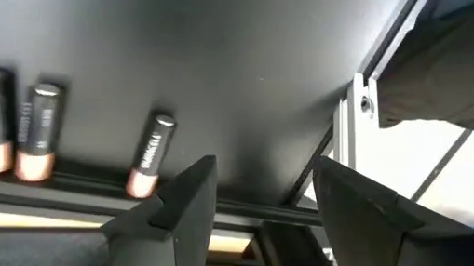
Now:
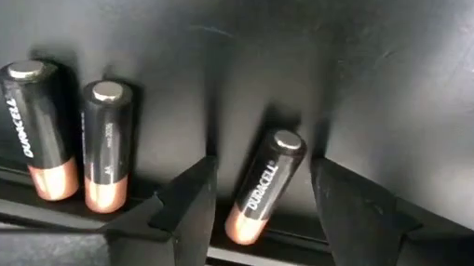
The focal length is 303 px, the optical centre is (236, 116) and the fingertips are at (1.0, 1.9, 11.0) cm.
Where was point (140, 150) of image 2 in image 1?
[63, 133]
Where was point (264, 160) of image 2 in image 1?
[151, 133]
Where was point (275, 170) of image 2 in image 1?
[158, 138]
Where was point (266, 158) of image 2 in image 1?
[152, 131]
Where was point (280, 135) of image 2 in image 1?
[161, 117]
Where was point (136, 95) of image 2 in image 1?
[63, 93]
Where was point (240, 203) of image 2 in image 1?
[136, 164]
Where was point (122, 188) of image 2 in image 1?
[50, 160]
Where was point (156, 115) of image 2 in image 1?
[78, 107]
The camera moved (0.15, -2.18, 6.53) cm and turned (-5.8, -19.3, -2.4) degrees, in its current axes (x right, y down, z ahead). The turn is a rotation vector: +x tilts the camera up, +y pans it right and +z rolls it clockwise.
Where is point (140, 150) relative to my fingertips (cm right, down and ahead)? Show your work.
Match in image 1: (63, 133)
Lens distortion: small
Without the rotation = (63, 133) rotated by (5.8, 19.3, 2.4) degrees = (180, 97)
Parallax in y = 97 - 150 = -53 px
Pixels from centre = 97 - 116 = -19 px
Depth = (focal length * move down - pixels from centre * move ahead) / parallax = (303 * (-2.18) - (-19) * 6.53) / (-53) = (-660.54 - (-124.07)) / (-53) = -536.47 / (-53) = 10.1 cm
Right of the camera = (x - centre x) * depth / focal length = (140 - 236) * 10.1 / 303 = -3.2 cm
Down from the camera = (y - centre y) * depth / focal length = (150 - 116) * 10.1 / 303 = 1.1 cm
From the fingertips = (right, down, depth) - fingertips = (-3.2, 1.1, 10.1) - (1.0, 1.9, 11.0) = (-4.2, -0.8, -0.9) cm
If I closed now, would that point be between the fingertips? maybe
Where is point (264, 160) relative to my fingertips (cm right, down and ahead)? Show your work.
Match in image 1: (151, 133)
Lens distortion: small
Without the rotation = (151, 133) rotated by (5.8, 19.3, 2.4) degrees = (255, 101)
Parallax in y = 101 - 160 = -59 px
Pixels from centre = 101 - 116 = -15 px
Depth = (focal length * move down - pixels from centre * move ahead) / parallax = (303 * (-2.18) - (-15) * 6.53) / (-59) = (-660.54 - (-97.95)) / (-59) = -562.59 / (-59) = 9.5 cm
Right of the camera = (x - centre x) * depth / focal length = (264 - 236) * 9.5 / 303 = 0.9 cm
Down from the camera = (y - centre y) * depth / focal length = (160 - 116) * 9.5 / 303 = 1.4 cm
From the fingertips = (right, down, depth) - fingertips = (0.9, 1.4, 9.5) - (1.0, 1.9, 11.0) = (-0.1, -0.5, -1.5) cm
If I closed now, would that point be between the fingertips? yes
